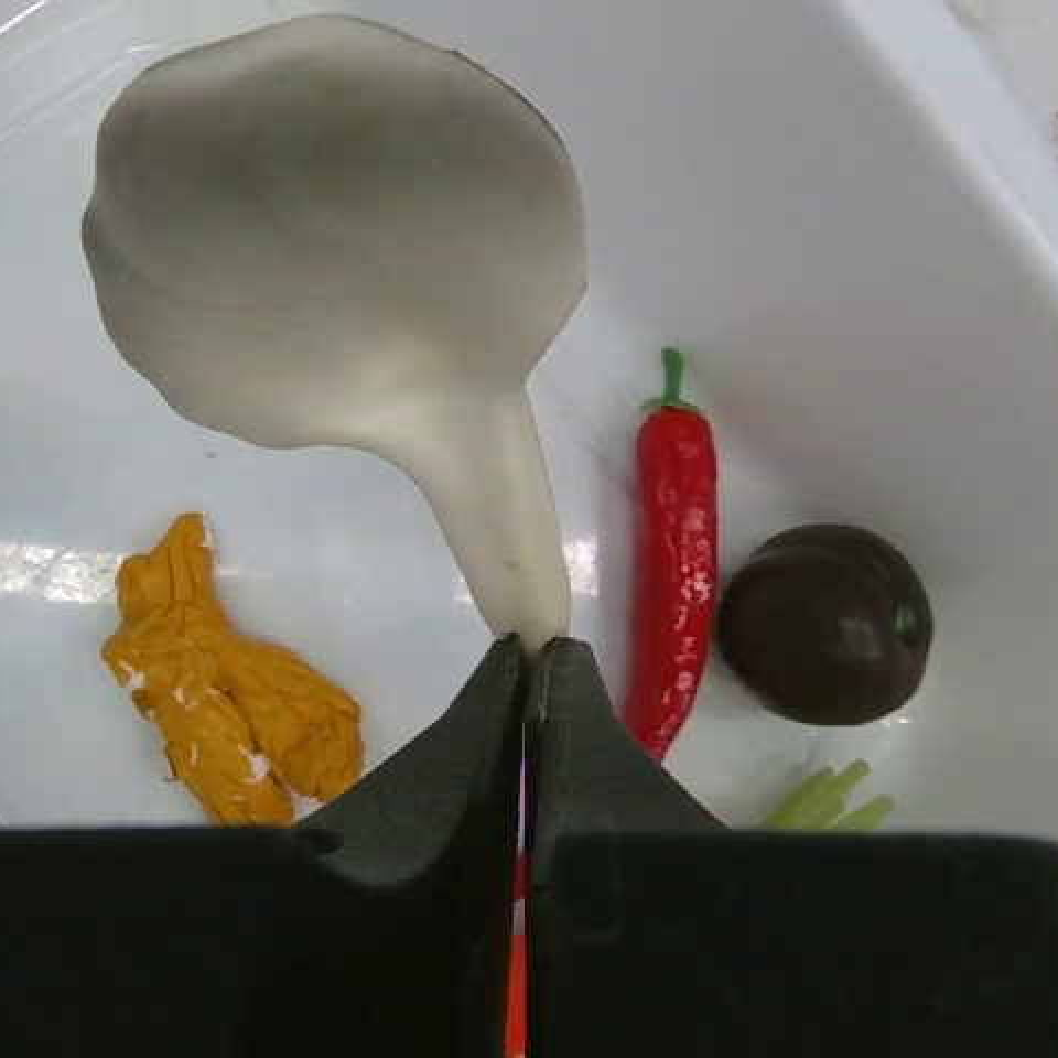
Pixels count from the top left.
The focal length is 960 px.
### Hey, how wide's the red chili located at (673, 600)? Use inches. No need to be exact.
1 in.

### I need the length of the red chili located at (673, 600).
[A] 2 in
[B] 9 in
[C] 4 in
[D] 1 in
C

### Tell me the distance from the viewpoint to the red chili located at (673, 600).
[A] 12 in
[B] 6 in
[C] 21 in
A

